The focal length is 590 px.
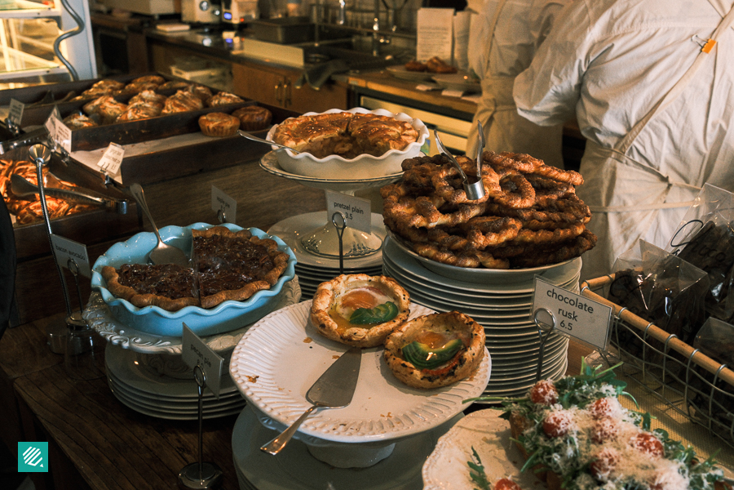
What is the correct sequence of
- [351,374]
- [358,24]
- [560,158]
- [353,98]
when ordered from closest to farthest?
[351,374]
[560,158]
[353,98]
[358,24]

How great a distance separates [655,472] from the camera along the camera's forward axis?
563 mm

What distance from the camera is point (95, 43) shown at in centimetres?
586

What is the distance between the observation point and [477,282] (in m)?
0.99

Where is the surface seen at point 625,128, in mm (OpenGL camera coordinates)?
(863, 388, -1955)

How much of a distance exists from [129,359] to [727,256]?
108 cm

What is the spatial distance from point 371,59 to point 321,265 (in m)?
3.04

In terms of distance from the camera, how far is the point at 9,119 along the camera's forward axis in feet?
6.79

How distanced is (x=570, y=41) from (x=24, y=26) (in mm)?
2566

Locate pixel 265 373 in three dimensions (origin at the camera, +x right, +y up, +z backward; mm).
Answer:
(-143, -180, -822)

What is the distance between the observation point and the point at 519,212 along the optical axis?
1.01 m

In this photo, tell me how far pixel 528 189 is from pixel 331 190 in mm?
476

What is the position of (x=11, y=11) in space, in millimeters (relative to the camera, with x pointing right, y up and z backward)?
(-1623, 1068, -2674)

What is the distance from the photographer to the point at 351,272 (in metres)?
1.37

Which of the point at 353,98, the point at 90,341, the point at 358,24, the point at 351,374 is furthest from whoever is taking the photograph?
the point at 358,24

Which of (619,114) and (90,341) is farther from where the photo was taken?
(619,114)

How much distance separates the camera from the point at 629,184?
2.05 m

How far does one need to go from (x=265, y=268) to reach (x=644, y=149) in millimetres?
1437

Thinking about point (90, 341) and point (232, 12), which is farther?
point (232, 12)

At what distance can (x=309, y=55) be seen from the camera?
4152 mm

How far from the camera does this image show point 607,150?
2088 millimetres

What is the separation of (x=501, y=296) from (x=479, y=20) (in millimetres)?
2133

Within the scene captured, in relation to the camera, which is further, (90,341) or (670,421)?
(90,341)
